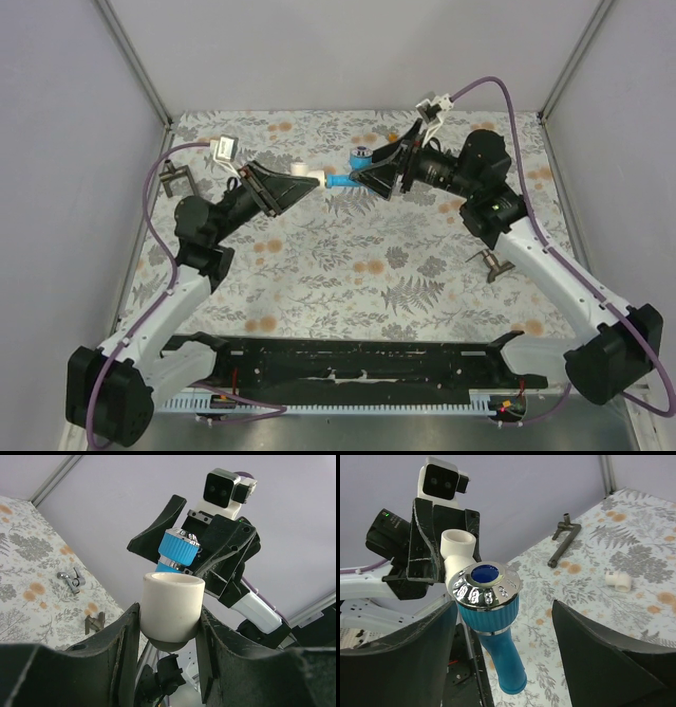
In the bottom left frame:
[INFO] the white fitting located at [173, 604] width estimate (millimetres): 33
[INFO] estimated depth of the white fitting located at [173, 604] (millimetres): 101
